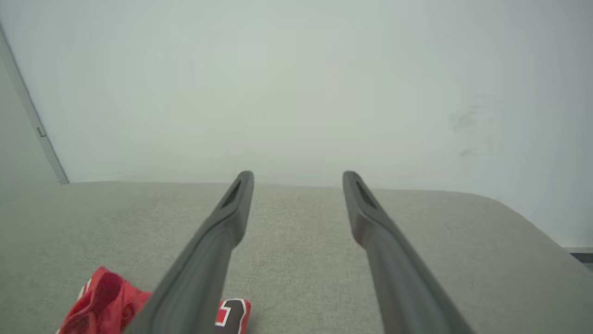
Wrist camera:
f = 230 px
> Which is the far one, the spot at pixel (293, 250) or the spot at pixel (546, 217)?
spot at pixel (546, 217)
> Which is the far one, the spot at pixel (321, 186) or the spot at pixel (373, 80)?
spot at pixel (321, 186)
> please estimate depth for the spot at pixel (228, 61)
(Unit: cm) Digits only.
61.5
